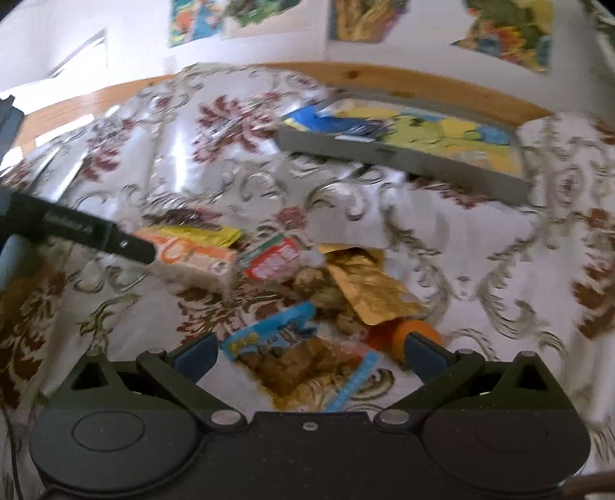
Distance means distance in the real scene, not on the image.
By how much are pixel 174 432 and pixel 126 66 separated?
129.1 centimetres

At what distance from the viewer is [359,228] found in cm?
28.5

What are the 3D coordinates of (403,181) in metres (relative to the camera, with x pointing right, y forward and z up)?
(0.107, 0.312, 0.097)

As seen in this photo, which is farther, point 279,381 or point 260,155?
point 260,155

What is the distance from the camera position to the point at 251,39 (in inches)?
22.84

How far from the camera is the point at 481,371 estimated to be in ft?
0.24

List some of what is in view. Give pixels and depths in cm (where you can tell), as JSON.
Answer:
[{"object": "red-and-white packet", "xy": [273, 262], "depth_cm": 25.4}, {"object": "blue cookie packet", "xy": [308, 368], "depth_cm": 17.5}, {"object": "orange box", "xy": [192, 260], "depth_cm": 23.6}, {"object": "orange ball", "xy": [419, 325]}, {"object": "gold pouch", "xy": [369, 287], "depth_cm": 22.0}]

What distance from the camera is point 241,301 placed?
0.23 meters

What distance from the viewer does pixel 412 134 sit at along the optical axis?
0.41 meters

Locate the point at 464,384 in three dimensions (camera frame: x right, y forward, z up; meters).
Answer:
(0.042, 0.066, -0.033)

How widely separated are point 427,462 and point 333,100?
0.58m

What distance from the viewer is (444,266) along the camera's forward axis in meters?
0.26

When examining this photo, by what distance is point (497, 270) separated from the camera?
0.25 meters

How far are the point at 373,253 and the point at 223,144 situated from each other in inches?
11.40

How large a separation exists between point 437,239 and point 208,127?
36.9 centimetres

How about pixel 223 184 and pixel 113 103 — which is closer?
pixel 223 184

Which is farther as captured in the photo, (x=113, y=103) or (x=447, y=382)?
(x=113, y=103)

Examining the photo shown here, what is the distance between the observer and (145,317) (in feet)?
0.69
